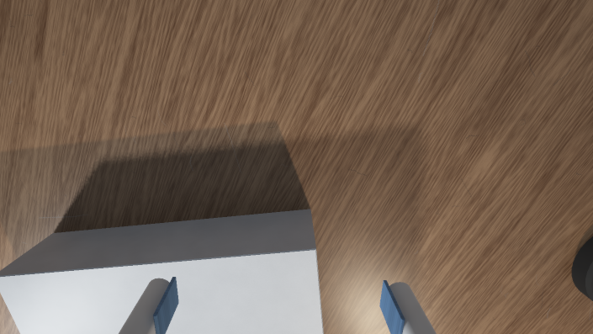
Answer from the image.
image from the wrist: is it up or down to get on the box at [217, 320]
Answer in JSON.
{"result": "down"}

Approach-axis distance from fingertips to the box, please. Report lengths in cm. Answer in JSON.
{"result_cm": 10}

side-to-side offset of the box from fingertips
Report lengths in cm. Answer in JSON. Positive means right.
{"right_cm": -5}

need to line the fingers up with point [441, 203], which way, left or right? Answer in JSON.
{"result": "right"}

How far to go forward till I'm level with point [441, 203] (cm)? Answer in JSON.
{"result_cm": 17}

